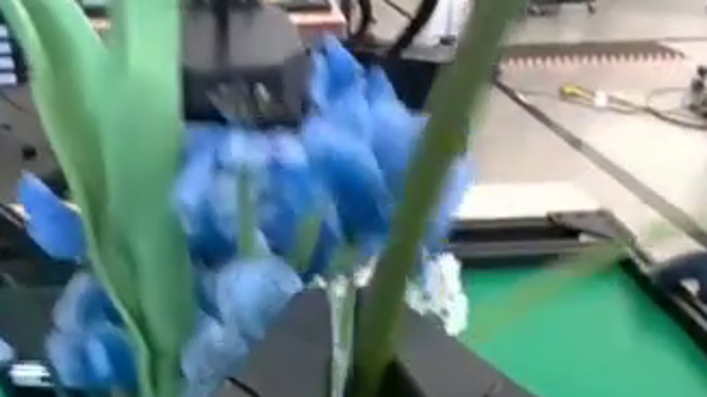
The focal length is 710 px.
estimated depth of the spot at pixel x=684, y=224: 2.646 m
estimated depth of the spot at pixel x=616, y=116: 3.758 m
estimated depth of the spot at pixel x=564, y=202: 0.801 m
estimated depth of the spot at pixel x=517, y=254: 0.669 m
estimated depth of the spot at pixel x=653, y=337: 0.584 m
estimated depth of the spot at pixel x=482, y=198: 0.803 m
